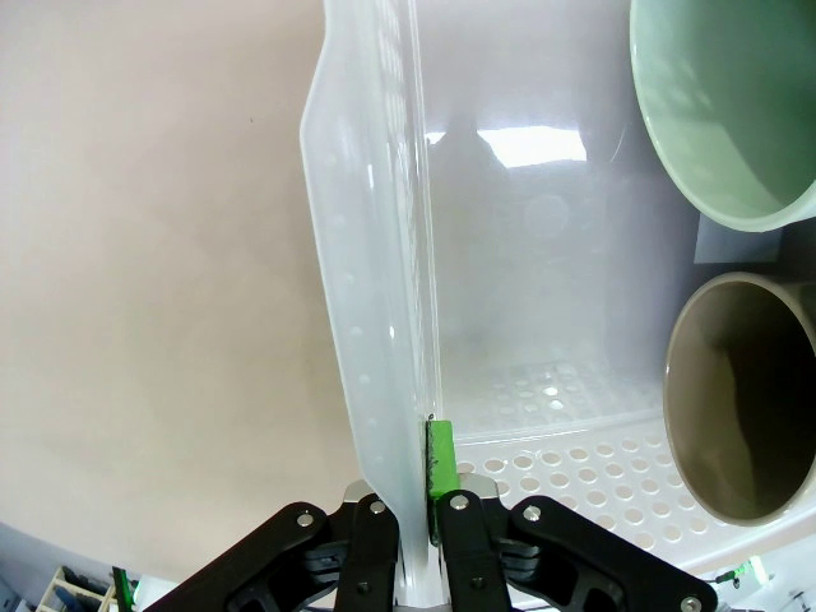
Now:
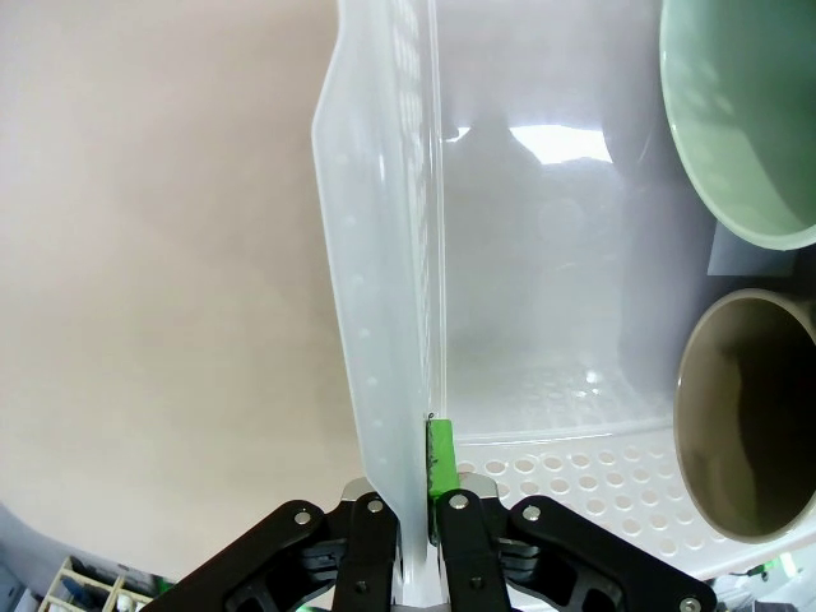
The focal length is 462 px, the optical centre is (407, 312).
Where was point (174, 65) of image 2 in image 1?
[60, 98]
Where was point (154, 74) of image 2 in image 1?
[47, 106]
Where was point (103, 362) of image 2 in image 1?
[30, 355]
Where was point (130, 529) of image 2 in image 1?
[72, 515]
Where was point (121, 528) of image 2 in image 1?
[64, 514]
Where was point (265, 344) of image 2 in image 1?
[145, 336]
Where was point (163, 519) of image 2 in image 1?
[95, 504]
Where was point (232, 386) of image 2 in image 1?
[125, 375]
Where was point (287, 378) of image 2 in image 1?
[166, 366]
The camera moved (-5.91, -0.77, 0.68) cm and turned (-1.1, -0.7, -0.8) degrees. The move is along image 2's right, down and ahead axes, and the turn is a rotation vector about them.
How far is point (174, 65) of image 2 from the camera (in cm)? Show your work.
Same point in image 1: (60, 98)
Lens distortion: too large to triangulate
Estimated depth ~ 12.9 cm
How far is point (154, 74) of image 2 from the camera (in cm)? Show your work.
Same point in image 1: (47, 106)
Lens distortion: too large to triangulate
Estimated depth ~ 13.0 cm
